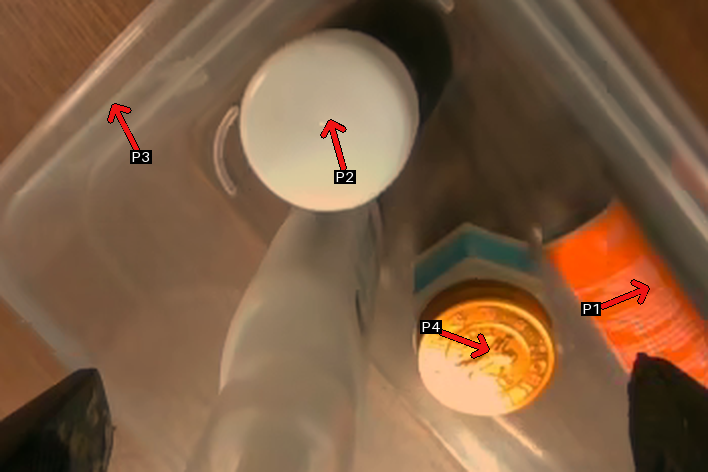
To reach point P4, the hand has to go right.
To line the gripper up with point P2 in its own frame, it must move two centimetres up.
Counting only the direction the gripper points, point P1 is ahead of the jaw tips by ten centimetres.
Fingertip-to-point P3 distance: seventeen centimetres.
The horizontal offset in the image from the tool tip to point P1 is ten centimetres right.
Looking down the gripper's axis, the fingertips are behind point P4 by eight centimetres.
